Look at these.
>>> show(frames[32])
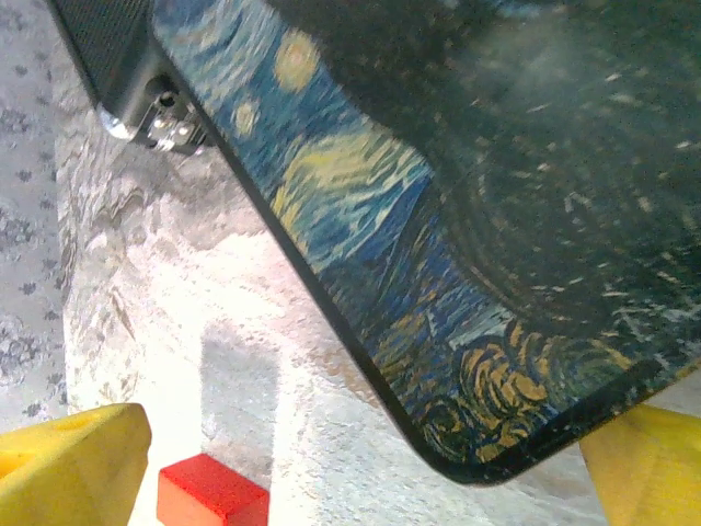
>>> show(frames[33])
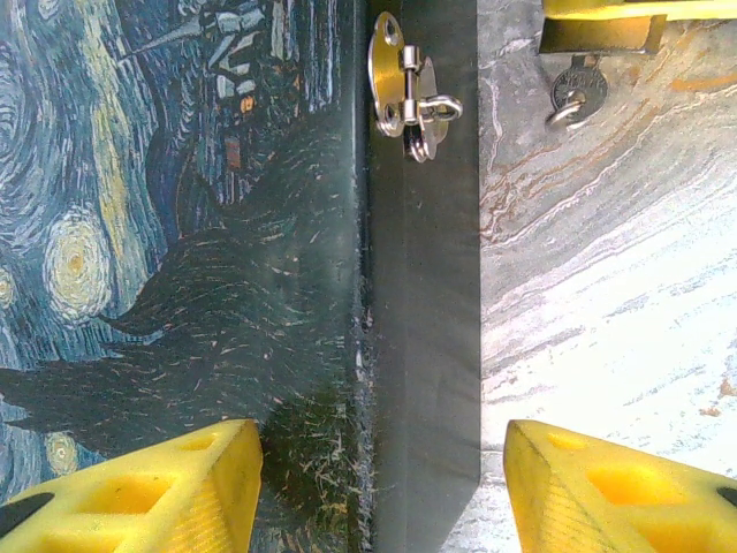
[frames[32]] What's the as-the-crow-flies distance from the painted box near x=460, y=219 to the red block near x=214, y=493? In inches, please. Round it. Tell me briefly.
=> Estimated: 8 inches.
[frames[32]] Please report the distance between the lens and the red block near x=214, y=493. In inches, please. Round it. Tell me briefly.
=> I'd estimate 9 inches.
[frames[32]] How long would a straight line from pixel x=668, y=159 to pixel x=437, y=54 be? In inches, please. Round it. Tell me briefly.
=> Around 2 inches, point to point.
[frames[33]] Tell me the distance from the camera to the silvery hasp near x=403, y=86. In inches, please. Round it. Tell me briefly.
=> 4 inches or so.
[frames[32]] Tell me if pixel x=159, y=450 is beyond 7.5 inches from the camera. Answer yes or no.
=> Yes
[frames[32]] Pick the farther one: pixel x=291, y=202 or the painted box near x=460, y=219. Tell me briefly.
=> Pixel x=291, y=202, by depth.
